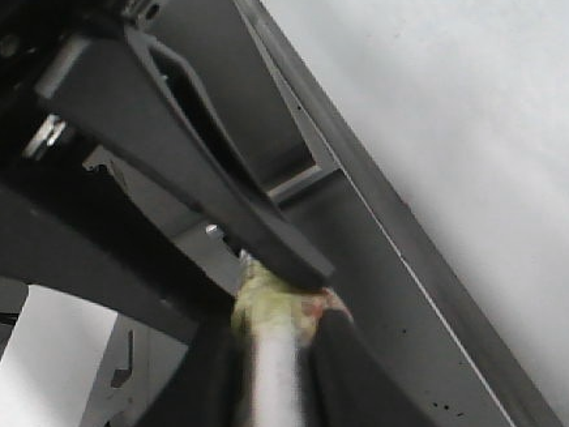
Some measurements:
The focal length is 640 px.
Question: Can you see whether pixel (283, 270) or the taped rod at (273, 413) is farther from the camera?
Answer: pixel (283, 270)

